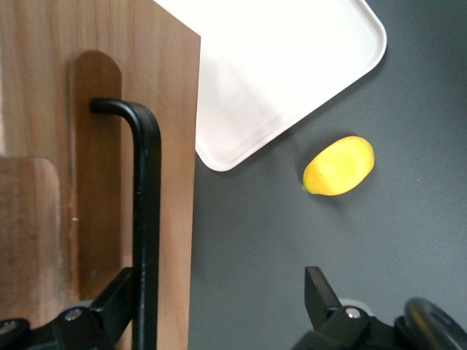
Operator: in gripper frame, up/down to the handle @ (146, 218)? Answer in centimetres. Use a full sentence.
Robot: In the gripper's frame, the handle @ (146, 218) sits relative to its pointing line, up or down, at 4 cm up.
Operator: lateral offset of the handle @ (146, 218) from the gripper fingers? Answer in centimetres. Use a full sentence.
Robot: For the fingers to line up with the handle @ (146, 218), the hand should shift 3 cm to the left.
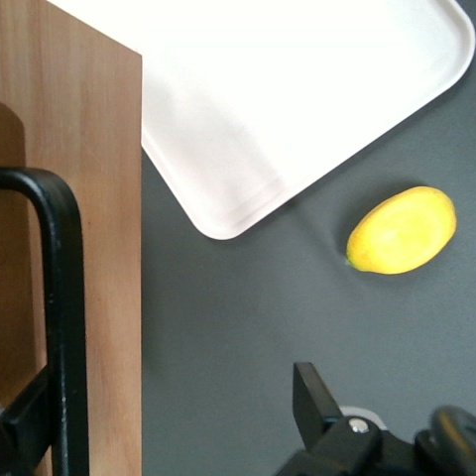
Operator: in gripper frame, up/down to the handle @ (62, 297)? Answer in centimetres. Use a full sentence.
Robot: In the gripper's frame, the handle @ (62, 297) sits relative to its pointing line, up or down, at 4 cm up.
Operator: lateral offset of the handle @ (62, 297) from the gripper fingers? Answer in centimetres. Use a full sentence.
Robot: For the fingers to line up with the handle @ (62, 297), the hand should shift 3 cm to the left.
